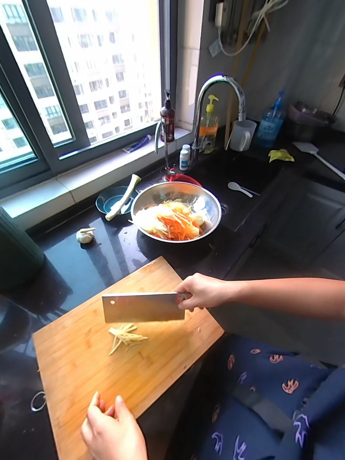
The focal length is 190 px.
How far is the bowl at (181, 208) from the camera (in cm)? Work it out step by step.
Edges: (130, 212), (221, 212)
Physical size across the line of sight ~ 32.3 cm
Size in pixels = 221 - 130 = 91 px
Depth = focal length * physical size / size in pixels = 190 * 32.3 / 91 = 67.4 cm
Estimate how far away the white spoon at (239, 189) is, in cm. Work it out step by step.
Edges: (227, 184), (252, 195)
Physical size across the line of sight ~ 17.0 cm
Size in pixels = sqrt((252 - 227)**2 + (195 - 184)**2) = 27 px
Depth = focal length * physical size / size in pixels = 190 * 17.0 / 27 = 119.6 cm
